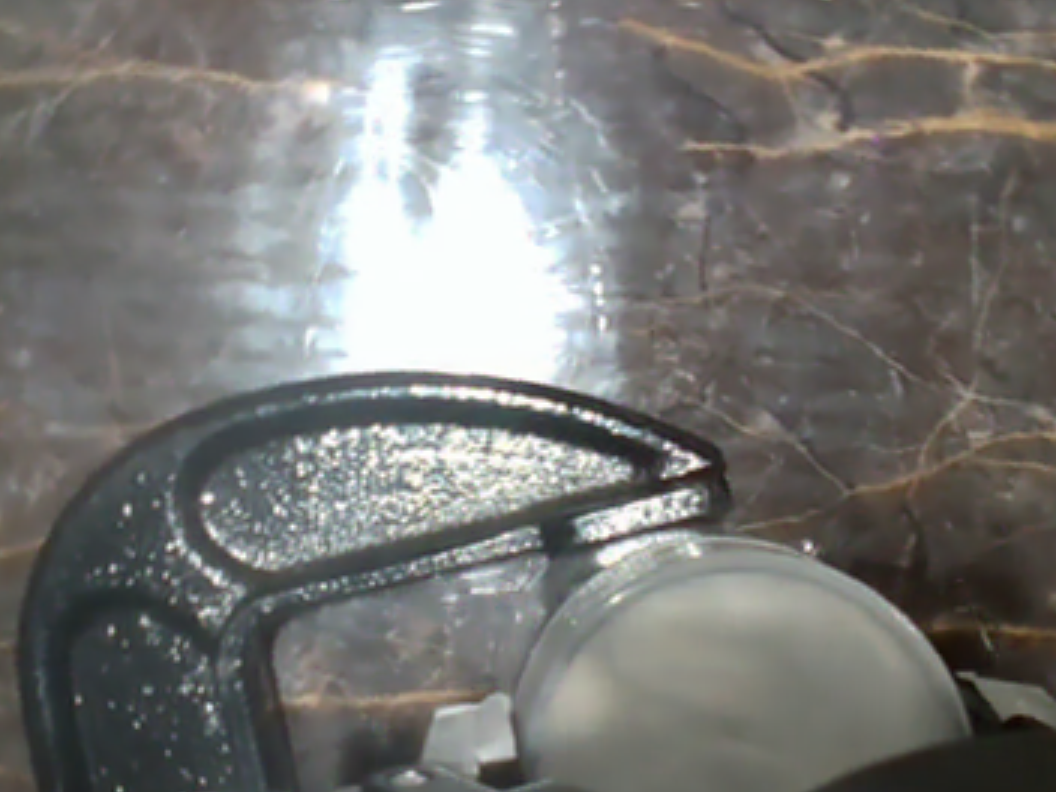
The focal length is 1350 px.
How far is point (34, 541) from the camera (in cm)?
27.3
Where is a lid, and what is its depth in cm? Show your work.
Position in the image: (733, 679)
Edges: (526, 758), (888, 604)
Span in pixels = sqrt((888 - 526)^2 + (758 - 604)^2) = 393 px
Real span ≈ 5.9 cm
Depth = focal length * real span / span in pixels = 1350 * 5.9 / 393 = 20.3 cm
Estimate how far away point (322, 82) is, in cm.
27.4
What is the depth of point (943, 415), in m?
0.272
